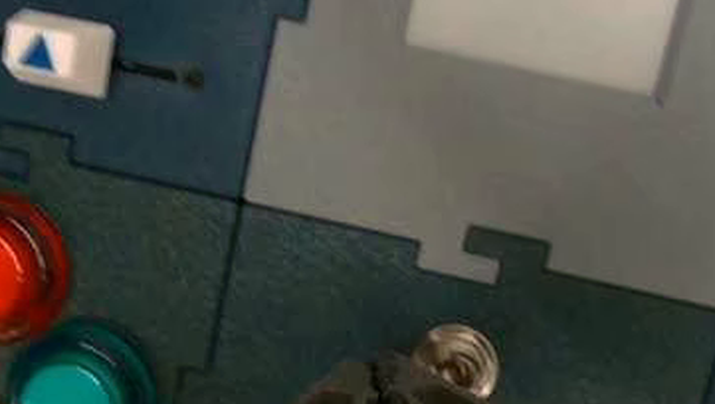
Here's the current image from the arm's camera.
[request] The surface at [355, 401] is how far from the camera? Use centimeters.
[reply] 11cm
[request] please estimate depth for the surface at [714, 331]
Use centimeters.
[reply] 17cm
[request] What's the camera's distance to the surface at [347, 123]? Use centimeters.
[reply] 17cm
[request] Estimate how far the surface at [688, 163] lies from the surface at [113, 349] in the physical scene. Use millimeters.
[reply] 123mm
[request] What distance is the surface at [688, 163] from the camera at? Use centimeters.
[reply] 17cm
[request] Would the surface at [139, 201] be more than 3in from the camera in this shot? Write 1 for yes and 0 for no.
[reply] 1
